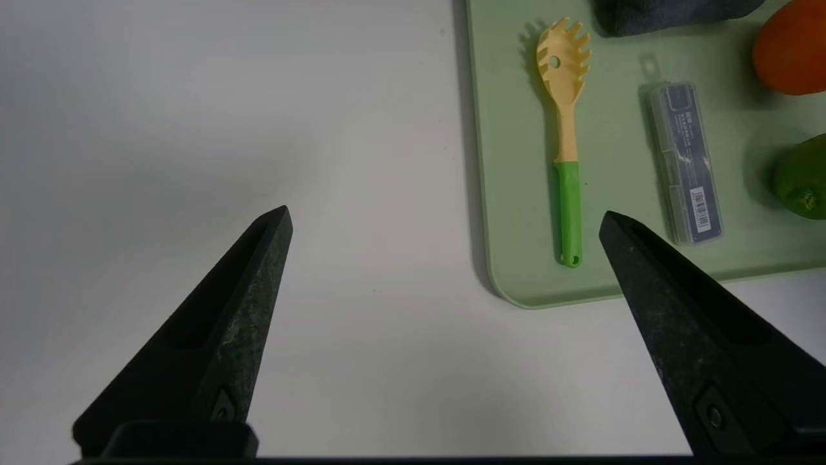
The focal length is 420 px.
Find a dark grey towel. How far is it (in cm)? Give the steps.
Pixel: (635, 20)
Endpoints: (597, 18), (734, 18)
Apparent size = 734 − 597 = 137 px
Real size ≈ 10.2 cm
Depth = focal length × real size ÷ apparent size = 420 × 10.2 ÷ 137 = 31.3 cm
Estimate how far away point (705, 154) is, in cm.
32.0
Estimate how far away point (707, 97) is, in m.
0.339
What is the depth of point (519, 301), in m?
0.300
